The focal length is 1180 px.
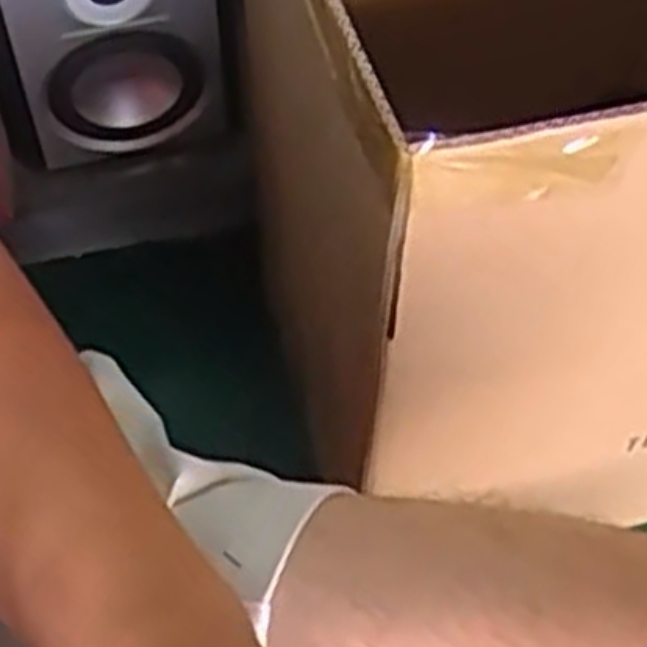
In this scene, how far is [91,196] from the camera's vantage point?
38.69 inches

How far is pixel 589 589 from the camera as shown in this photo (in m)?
0.373

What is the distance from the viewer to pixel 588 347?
0.693 metres

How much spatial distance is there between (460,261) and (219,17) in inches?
14.35

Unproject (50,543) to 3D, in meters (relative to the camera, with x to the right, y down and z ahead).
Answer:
(-0.069, 0.055, 0.302)

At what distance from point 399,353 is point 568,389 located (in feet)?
0.513

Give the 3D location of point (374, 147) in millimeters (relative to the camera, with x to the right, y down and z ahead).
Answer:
(22, -77, 511)

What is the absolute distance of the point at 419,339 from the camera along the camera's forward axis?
2.018ft

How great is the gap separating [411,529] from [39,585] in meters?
0.148

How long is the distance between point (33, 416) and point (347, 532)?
0.117 metres

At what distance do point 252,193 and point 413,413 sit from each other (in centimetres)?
32.0

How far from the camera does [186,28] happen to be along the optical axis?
836 millimetres

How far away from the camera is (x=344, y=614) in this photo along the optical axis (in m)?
0.373

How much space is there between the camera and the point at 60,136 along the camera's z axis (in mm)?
907

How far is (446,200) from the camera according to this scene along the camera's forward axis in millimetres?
503

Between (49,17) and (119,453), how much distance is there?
532 millimetres

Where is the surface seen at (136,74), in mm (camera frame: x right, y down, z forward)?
(-140, -187, 866)

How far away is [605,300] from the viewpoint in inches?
25.66
